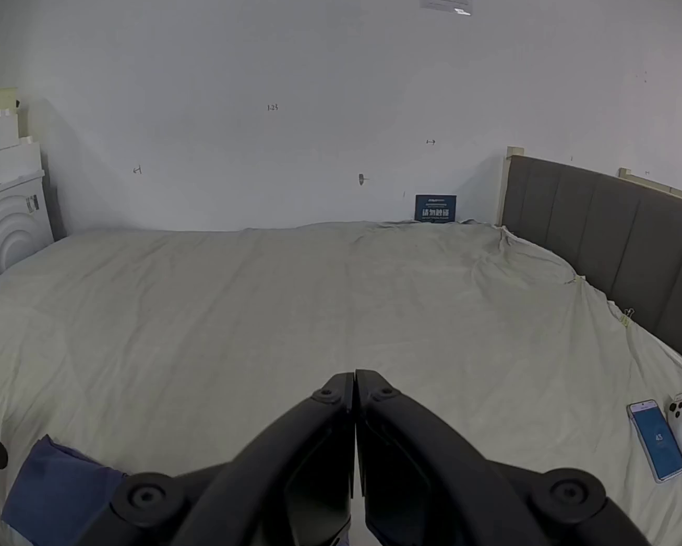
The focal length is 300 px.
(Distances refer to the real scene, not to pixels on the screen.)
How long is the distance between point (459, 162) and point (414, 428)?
3.974ft

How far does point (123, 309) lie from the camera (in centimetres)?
57.6

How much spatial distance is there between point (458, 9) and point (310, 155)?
86.6 centimetres

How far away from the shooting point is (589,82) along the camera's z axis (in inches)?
34.01

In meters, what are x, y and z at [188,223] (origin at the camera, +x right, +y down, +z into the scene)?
(-0.666, -0.201, 1.176)

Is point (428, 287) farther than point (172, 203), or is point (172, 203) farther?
point (172, 203)

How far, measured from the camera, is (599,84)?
859mm

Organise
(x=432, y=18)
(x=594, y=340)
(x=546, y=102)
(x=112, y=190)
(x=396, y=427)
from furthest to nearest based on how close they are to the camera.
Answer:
1. (x=112, y=190)
2. (x=546, y=102)
3. (x=432, y=18)
4. (x=594, y=340)
5. (x=396, y=427)

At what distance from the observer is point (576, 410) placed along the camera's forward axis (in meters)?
0.322

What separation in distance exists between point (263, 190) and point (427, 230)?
0.652m

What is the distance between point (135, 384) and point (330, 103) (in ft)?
3.427

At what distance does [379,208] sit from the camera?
3.822 feet

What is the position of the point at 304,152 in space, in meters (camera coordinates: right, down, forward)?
(-0.142, -0.457, 1.062)

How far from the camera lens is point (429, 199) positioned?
1.148 m

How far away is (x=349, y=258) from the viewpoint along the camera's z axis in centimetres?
83.4

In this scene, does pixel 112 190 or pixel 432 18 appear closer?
pixel 432 18

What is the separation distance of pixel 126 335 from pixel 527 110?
1.546 metres

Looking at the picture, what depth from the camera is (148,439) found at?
317mm

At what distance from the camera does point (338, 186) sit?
112.3cm

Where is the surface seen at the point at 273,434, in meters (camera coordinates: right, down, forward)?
(-0.018, 0.043, 0.070)

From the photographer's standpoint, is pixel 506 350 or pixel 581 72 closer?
pixel 506 350

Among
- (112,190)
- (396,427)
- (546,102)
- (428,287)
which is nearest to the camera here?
(396,427)

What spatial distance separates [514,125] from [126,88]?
1.690 meters
